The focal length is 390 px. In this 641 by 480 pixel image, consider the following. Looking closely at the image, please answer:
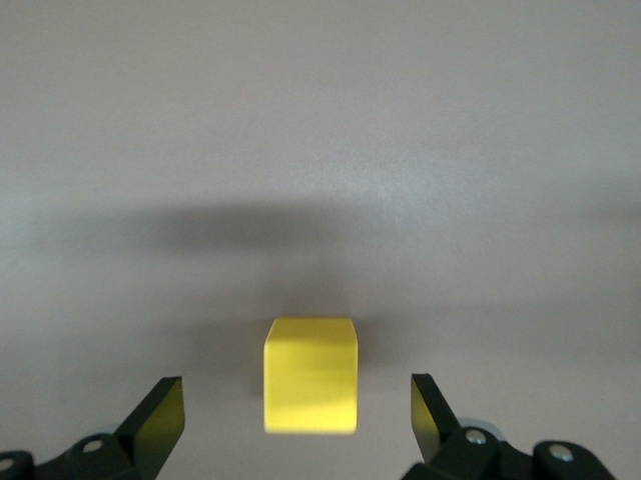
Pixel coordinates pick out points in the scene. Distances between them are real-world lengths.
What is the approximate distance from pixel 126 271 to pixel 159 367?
62 millimetres

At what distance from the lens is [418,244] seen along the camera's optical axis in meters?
0.230

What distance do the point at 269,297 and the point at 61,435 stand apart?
0.156 meters

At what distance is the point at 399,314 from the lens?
0.764 ft

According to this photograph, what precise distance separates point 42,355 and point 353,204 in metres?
0.209

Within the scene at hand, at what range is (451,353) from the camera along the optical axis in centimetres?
23.5

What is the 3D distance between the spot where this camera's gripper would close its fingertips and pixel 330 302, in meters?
0.074

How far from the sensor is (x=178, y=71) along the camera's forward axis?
223 millimetres

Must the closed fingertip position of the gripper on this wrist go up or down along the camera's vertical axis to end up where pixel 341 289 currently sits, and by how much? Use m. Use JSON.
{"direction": "up", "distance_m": 0.031}

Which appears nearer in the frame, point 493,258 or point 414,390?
point 414,390

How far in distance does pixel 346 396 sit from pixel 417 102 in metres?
0.166

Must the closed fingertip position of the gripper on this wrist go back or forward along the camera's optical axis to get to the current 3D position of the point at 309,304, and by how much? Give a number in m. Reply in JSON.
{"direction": "forward", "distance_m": 0.068}

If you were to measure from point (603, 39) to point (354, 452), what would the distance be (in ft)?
0.943

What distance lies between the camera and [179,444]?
0.238 metres

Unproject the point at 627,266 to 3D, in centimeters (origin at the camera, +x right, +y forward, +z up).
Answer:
(18.4, 23.2, -1.5)

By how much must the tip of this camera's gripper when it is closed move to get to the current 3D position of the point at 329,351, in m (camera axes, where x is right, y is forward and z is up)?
(0.014, 0.024, 0.006)

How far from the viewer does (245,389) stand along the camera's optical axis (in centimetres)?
23.6

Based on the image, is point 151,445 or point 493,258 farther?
point 493,258

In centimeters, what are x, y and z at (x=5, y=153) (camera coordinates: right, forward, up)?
(-18.6, 22.5, 5.2)

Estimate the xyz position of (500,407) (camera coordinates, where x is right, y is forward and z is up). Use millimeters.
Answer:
(109, 237, -103)

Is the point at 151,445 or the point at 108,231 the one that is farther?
the point at 108,231

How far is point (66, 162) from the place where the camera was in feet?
0.740

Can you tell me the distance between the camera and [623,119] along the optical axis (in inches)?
8.90

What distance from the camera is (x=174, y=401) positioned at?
0.141 m

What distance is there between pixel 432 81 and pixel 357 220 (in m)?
0.092
